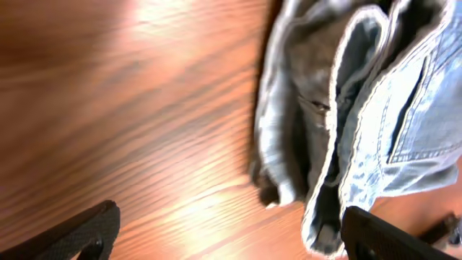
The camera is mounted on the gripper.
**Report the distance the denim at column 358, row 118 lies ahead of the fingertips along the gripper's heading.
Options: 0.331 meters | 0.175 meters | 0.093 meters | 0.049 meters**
0.093 meters

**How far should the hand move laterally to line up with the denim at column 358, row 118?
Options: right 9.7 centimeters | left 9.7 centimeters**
right 9.7 centimeters

